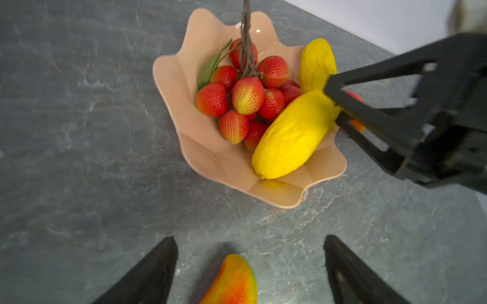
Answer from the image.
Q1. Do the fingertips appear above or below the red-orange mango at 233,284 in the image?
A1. above

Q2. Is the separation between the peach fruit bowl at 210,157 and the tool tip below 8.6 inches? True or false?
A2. true

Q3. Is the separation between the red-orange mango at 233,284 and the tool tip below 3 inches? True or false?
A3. false

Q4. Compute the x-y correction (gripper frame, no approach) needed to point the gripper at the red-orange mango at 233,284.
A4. 0.4 inches left, 3.4 inches down

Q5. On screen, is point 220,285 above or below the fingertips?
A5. below

